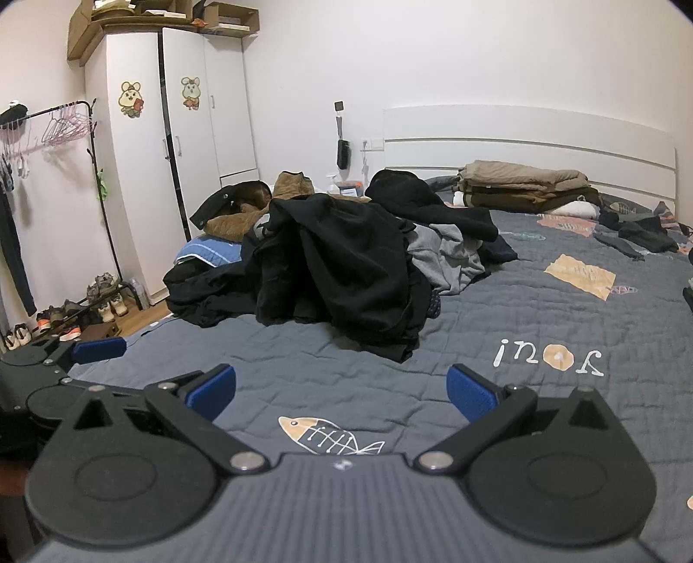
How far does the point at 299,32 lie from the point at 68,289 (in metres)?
2.409

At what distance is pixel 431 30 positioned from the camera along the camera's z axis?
4.401ft

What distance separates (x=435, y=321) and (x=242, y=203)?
0.817m

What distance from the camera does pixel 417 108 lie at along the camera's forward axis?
1588 millimetres

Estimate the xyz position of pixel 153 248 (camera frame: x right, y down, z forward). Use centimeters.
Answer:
(-119.5, -26.7, 180.0)

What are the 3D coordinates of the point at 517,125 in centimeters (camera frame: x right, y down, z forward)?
(91.2, -85.2, 132.4)

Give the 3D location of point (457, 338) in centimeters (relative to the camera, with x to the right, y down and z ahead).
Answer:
(19.9, 8.1, 52.5)

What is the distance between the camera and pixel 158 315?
174.8 cm

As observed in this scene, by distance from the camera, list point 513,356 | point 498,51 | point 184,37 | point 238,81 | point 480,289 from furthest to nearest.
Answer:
point 238,81 → point 184,37 → point 498,51 → point 480,289 → point 513,356

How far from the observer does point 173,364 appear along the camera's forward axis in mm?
527

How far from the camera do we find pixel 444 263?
69.1cm

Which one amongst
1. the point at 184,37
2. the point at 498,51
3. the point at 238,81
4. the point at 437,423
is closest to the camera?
the point at 437,423

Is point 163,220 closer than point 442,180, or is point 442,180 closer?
point 442,180

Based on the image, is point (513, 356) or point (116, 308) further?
point (116, 308)

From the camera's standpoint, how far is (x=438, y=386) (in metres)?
0.430

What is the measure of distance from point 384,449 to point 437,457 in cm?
32.9

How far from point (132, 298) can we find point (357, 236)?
197.1 cm

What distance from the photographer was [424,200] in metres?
0.754

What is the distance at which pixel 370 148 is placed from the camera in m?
1.899

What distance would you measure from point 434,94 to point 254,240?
1.512 meters

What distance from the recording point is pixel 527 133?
1312mm

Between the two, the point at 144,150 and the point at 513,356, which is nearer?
the point at 513,356

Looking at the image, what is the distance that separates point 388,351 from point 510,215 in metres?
1.012
